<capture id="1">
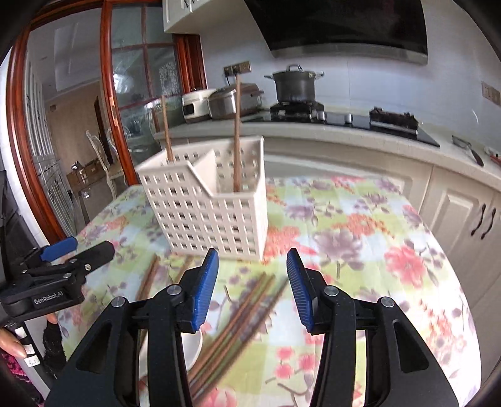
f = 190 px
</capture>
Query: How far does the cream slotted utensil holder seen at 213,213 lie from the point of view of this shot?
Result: About 220 mm from the camera.
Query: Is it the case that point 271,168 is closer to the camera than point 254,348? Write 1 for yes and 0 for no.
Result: 0
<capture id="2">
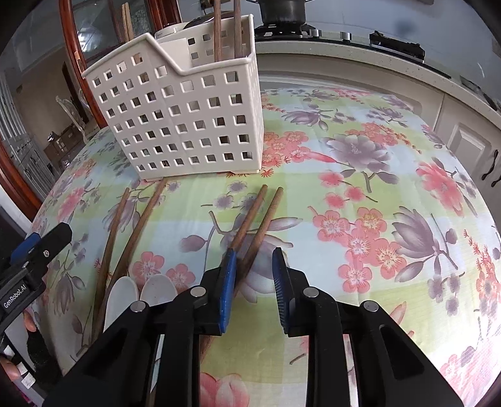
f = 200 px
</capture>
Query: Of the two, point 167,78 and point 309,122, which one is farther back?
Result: Point 309,122 is the more distant one.
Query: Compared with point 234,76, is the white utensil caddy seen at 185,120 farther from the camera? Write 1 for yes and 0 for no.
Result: 1
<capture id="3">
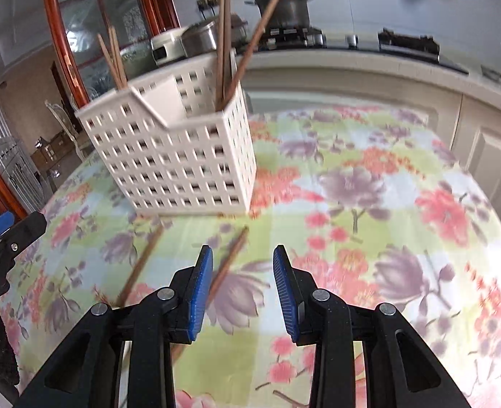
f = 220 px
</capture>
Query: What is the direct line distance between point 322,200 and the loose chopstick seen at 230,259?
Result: 110 mm or so.
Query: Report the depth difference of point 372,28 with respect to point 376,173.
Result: Around 424 mm, I think.
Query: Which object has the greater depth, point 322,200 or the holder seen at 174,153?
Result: Point 322,200 is the more distant one.
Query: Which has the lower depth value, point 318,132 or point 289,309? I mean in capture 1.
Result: Point 289,309, by the look of it.
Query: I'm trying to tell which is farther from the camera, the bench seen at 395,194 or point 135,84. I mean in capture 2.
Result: The farther one is the bench seen at 395,194.
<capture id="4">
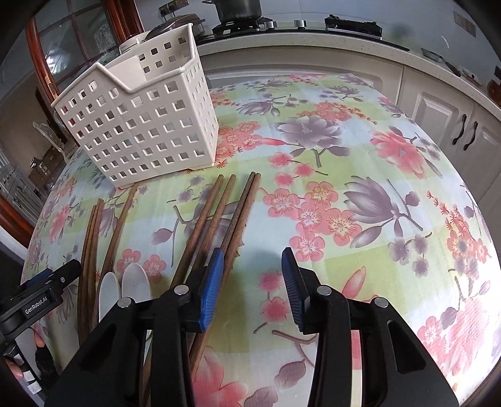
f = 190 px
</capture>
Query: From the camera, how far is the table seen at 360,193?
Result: 150 mm, roughly.
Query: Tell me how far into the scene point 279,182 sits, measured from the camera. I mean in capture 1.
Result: Estimated at 461 mm.
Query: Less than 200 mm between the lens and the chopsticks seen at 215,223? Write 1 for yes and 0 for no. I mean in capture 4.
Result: 1
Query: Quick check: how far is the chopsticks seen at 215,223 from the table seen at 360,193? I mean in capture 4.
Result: That's roughly 127 mm.
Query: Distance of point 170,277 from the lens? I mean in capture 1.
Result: I'd say 247 mm.
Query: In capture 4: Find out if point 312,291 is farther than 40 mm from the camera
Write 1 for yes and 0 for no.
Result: 1
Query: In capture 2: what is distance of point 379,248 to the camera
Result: Close to 122 mm.
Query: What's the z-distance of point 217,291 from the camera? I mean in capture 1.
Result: The depth is 223 mm.
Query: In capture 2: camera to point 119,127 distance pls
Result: Maybe 150 mm.
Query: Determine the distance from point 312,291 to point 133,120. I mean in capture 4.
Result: About 187 mm apart.
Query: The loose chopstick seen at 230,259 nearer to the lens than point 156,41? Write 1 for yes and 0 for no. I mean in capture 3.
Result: 1
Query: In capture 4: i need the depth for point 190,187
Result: I'd say 187 mm.
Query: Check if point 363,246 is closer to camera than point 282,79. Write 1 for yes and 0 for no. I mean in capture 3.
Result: 1
